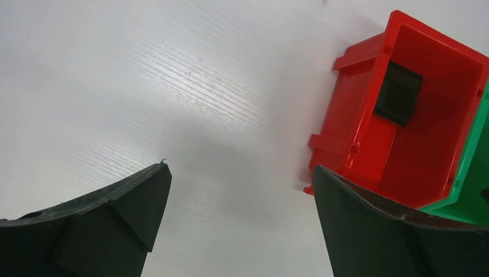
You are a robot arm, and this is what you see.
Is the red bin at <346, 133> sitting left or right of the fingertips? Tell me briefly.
Right for the red bin at <346, 133>.
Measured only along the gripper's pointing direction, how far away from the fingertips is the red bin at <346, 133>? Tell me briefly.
Close to 7 cm.
